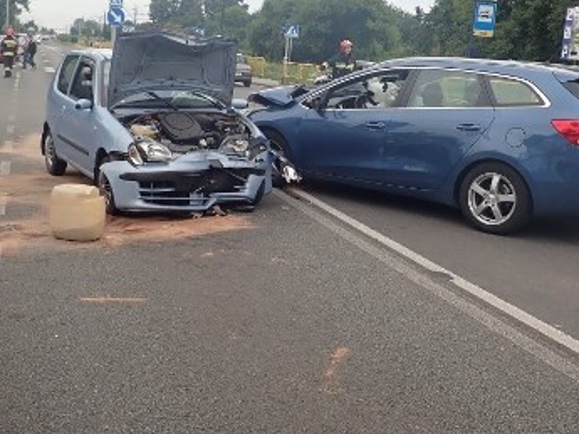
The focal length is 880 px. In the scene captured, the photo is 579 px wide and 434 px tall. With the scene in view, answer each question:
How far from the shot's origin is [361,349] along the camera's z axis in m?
5.04

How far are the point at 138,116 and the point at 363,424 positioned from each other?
17.9ft

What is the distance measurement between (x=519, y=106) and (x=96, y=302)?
4.55m

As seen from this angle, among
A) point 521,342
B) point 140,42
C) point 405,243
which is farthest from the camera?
point 140,42

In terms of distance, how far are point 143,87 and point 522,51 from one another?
3074cm

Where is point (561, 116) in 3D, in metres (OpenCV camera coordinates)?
(2.43, -0.90, 7.95)

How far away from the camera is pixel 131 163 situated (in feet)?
26.4

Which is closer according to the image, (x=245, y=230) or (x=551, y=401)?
(x=551, y=401)

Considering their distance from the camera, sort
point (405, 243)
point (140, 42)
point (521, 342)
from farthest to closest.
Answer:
point (140, 42)
point (405, 243)
point (521, 342)

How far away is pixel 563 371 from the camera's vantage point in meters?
4.90

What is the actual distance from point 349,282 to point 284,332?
1.26 m

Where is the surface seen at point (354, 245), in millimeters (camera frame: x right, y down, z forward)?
(556, 241, 7562)

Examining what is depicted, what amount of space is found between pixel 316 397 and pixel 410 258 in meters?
3.03

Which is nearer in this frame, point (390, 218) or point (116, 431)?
point (116, 431)

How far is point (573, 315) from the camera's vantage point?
5.96m

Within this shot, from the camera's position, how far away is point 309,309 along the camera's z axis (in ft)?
18.8

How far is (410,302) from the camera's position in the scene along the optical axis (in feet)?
19.7

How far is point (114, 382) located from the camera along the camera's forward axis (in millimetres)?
4392

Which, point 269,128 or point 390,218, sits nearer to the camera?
point 390,218

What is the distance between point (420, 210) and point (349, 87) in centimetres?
160

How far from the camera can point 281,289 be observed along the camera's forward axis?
616 centimetres

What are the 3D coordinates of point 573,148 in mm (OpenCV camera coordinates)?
(2483, -609, 7828)

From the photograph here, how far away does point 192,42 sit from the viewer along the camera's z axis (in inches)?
371
